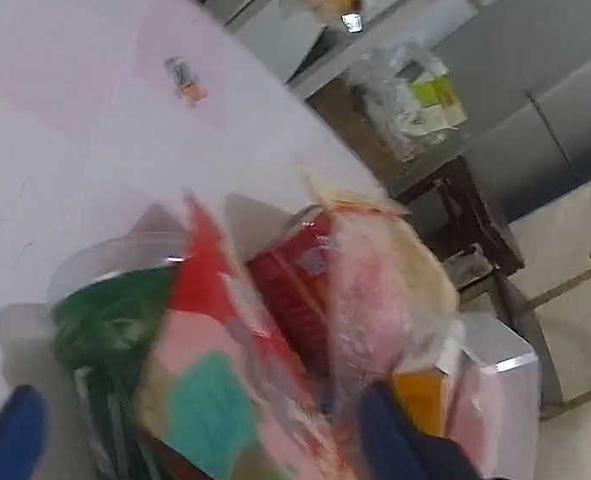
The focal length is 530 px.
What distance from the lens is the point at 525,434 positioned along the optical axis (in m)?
0.327

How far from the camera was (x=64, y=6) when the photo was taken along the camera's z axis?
0.303 m

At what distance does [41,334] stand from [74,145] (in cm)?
10.9

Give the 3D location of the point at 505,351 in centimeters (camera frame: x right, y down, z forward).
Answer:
(13.4, 6.7, 30.9)

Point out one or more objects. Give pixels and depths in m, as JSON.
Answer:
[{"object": "red pack", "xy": [288, 297], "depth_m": 0.300}]

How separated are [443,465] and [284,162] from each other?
1.207 ft

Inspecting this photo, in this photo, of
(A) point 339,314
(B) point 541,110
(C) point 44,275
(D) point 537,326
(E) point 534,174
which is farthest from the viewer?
(E) point 534,174

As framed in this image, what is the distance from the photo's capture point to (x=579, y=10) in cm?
169.3

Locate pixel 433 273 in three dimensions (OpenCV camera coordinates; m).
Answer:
(0.094, 0.022, 0.349)

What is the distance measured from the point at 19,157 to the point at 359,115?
1.405 metres

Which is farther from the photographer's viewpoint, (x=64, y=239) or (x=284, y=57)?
(x=284, y=57)

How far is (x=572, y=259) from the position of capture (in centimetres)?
175.4

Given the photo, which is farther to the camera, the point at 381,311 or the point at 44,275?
the point at 381,311

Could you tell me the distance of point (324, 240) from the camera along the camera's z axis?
0.988 ft

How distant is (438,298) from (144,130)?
0.217 metres

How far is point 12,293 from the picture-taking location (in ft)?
0.580

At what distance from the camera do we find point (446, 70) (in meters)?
2.082

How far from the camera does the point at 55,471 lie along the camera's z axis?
155mm
